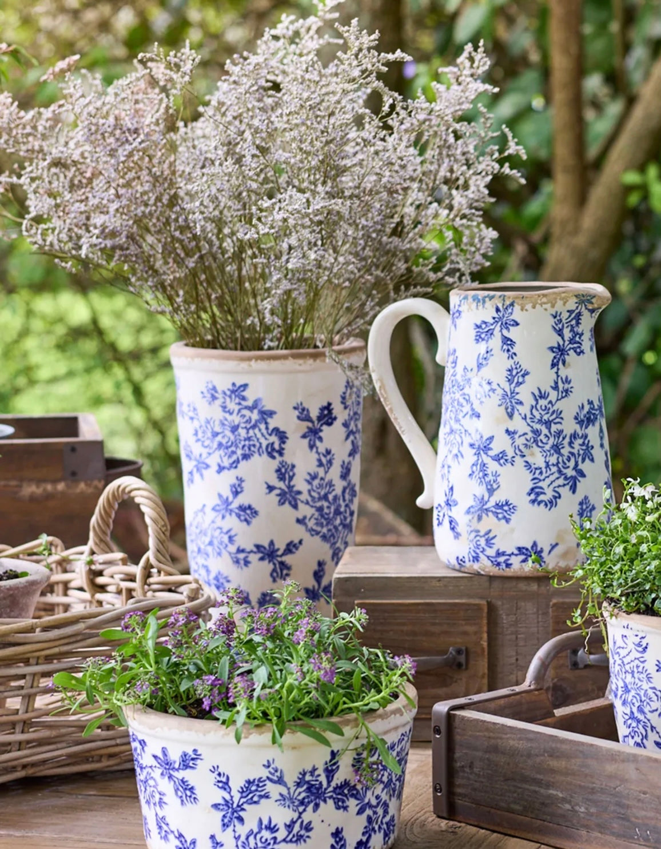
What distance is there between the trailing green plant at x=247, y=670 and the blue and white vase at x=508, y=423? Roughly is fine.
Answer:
Around 0.4 m
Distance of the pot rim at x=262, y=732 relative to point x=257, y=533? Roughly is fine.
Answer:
Around 0.5 m
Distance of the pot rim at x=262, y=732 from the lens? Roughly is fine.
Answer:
Around 1.2 m
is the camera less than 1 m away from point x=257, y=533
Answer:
No
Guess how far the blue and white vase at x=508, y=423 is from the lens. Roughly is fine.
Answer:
Around 1.5 m
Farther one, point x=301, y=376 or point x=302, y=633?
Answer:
Point x=301, y=376
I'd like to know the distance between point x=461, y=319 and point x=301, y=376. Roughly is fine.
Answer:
Around 0.2 m
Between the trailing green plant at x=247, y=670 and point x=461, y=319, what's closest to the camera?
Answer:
The trailing green plant at x=247, y=670
